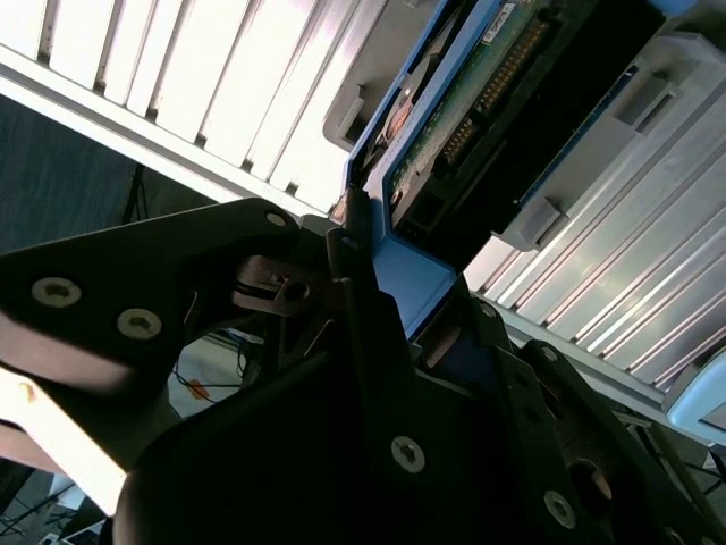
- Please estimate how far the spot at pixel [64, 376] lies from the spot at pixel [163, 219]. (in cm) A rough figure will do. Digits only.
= 4
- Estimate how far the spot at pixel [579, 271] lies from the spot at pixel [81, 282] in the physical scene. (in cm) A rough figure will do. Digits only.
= 42
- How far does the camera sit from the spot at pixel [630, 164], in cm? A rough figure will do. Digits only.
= 35
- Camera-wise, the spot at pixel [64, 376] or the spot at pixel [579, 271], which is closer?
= spot at pixel [64, 376]
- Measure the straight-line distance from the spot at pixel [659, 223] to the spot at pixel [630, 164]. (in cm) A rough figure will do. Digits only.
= 7
